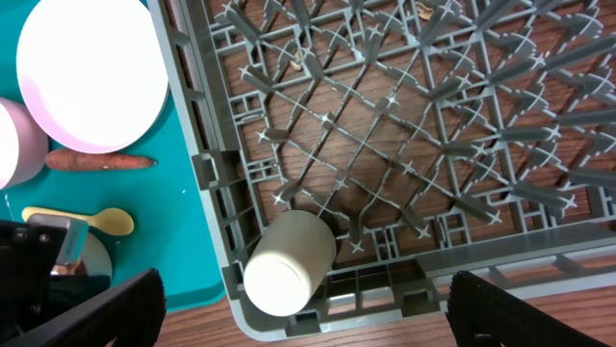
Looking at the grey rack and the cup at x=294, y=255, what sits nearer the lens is the cup.
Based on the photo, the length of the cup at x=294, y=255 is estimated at 10.1 cm.
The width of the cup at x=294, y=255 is 6.1 cm.
